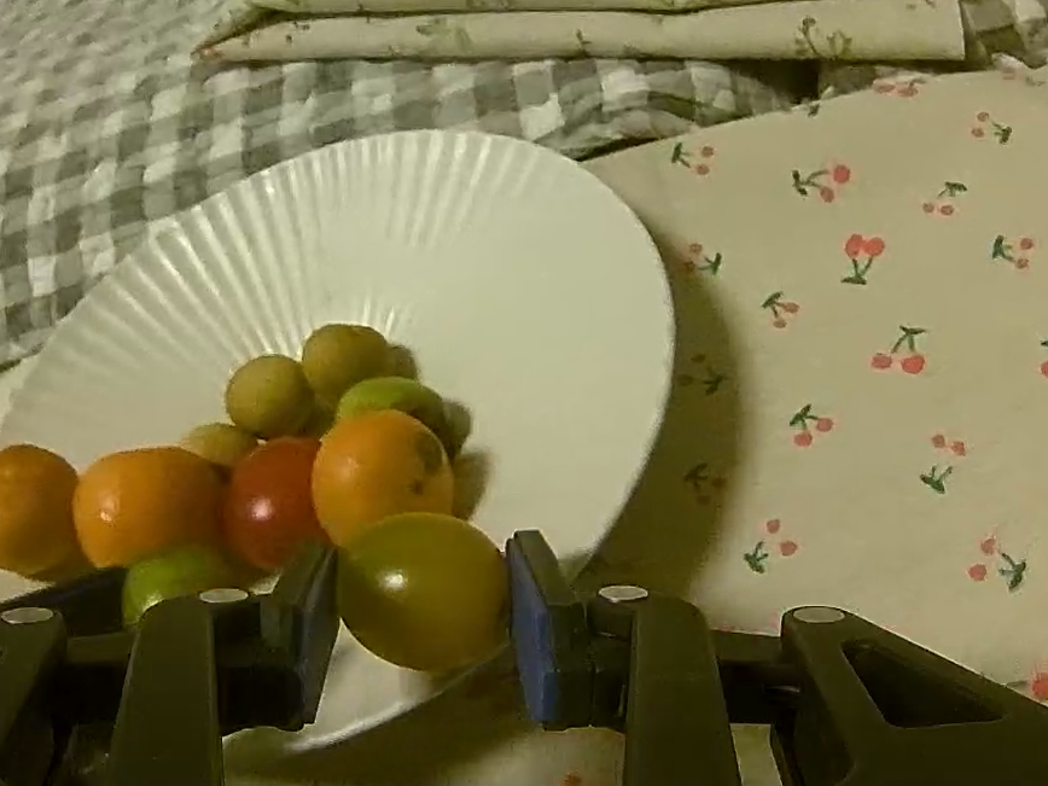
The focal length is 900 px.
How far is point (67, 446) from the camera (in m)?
0.28
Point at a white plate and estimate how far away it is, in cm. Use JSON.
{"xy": [519, 281], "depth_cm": 25.8}
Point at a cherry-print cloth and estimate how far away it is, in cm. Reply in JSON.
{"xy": [982, 401], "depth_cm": 18.7}
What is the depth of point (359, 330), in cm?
26.5
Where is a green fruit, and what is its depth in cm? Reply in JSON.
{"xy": [345, 351], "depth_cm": 26.2}
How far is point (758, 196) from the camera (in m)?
0.26
